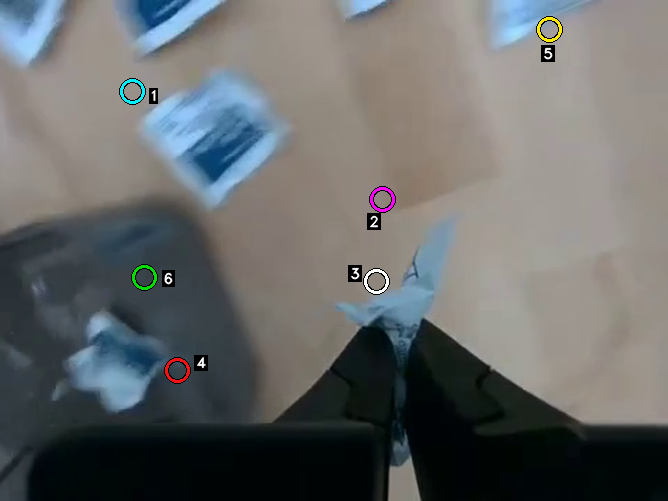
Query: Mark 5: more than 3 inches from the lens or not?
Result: Yes.
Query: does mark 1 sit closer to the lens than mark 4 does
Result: Yes.
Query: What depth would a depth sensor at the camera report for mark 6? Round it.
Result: 9 inches.
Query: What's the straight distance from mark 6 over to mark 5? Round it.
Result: 8 inches.
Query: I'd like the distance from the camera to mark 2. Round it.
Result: 8 inches.
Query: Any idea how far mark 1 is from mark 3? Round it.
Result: 5 inches.
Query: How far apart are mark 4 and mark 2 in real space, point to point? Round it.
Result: 6 inches.
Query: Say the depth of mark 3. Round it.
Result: 8 inches.
